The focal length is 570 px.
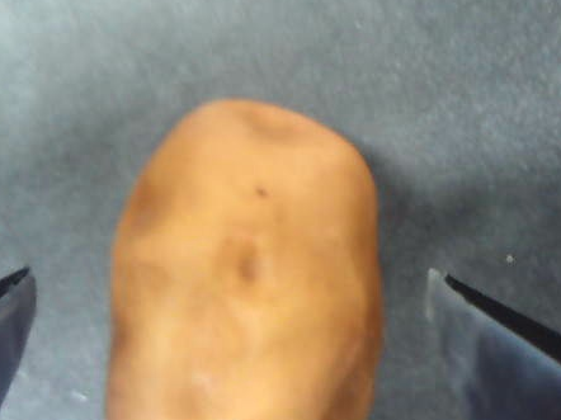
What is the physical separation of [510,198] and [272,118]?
0.255 ft

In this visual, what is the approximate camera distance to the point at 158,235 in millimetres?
113

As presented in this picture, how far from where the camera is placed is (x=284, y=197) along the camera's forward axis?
0.112m

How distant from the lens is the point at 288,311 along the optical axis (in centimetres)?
10.8

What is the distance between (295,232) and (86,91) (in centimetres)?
9.8

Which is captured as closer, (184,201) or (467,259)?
(184,201)

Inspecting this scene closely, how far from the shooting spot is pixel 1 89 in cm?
17.5

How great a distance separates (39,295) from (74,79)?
67 millimetres

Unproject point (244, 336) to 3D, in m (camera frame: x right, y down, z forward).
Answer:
(-0.007, 0.023, 0.107)

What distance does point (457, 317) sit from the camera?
0.410 ft

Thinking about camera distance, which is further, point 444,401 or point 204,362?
point 444,401

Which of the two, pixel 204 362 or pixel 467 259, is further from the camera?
pixel 467 259

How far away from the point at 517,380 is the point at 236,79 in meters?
0.109

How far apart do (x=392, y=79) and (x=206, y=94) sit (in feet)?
0.182

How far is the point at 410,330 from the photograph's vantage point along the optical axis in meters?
0.161

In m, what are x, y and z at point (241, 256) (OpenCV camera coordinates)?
(-0.007, 0.009, 0.109)

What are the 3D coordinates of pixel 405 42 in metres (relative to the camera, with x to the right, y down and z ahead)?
(0.037, -0.050, 0.169)

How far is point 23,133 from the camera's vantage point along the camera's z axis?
0.568 ft

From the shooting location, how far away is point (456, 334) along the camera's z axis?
126mm

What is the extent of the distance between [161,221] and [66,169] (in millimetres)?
72

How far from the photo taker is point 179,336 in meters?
0.108
